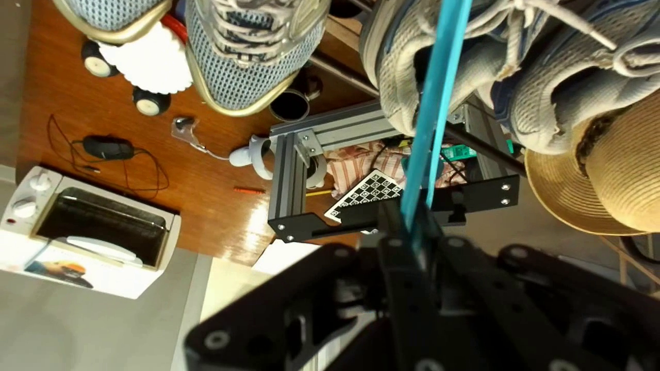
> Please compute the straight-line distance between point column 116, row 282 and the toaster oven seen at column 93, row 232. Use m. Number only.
0.152
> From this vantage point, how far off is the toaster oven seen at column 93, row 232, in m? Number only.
0.939
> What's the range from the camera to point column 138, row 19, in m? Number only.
0.265
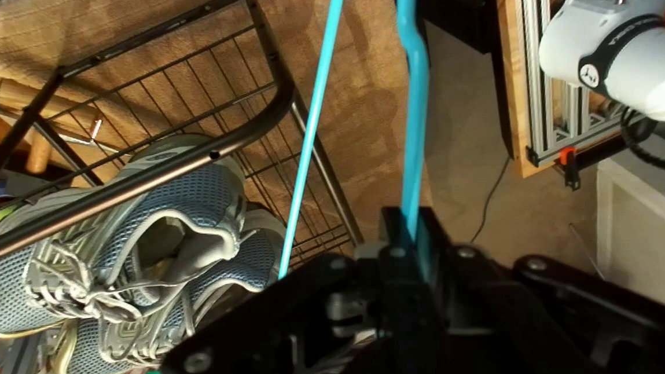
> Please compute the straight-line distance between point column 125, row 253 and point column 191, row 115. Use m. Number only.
0.399
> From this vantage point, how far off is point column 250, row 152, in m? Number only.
0.739
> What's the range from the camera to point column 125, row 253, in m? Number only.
0.308
